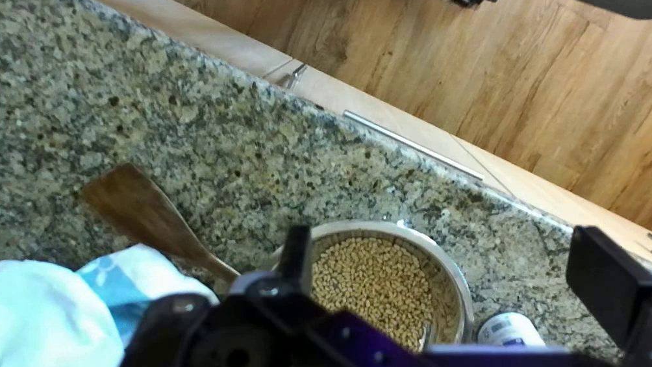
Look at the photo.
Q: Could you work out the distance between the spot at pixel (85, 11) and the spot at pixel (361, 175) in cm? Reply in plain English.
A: They're about 32.9 cm apart.
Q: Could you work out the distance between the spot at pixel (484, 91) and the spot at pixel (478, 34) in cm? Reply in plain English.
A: They're about 15.8 cm apart.
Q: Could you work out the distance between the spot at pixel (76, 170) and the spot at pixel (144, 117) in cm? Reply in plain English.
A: They're about 10.2 cm apart.
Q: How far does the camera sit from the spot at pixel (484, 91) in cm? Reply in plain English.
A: Approximately 136.1 cm.
